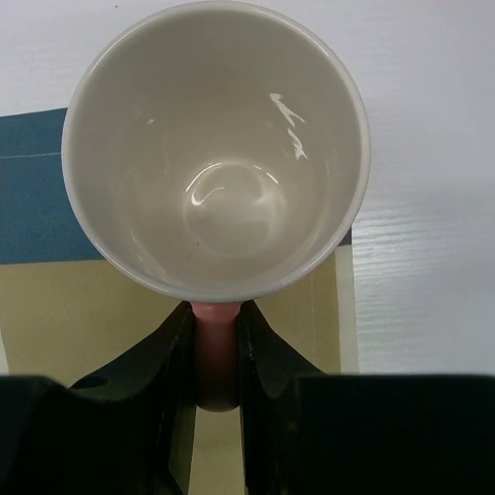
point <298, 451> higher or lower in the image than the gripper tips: lower
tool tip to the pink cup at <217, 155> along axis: 5.0 centimetres
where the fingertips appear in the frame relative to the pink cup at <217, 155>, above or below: below
